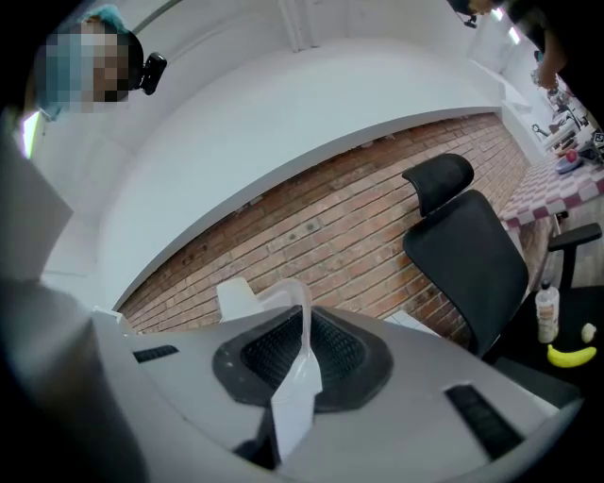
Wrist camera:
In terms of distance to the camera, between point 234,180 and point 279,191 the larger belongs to point 279,191.
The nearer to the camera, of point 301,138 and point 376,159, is point 301,138.
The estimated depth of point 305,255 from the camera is 0.571 metres.
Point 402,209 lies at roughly 0.532 metres from the camera.
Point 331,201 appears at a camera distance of 0.590 metres.
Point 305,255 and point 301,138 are 0.479 metres apart.
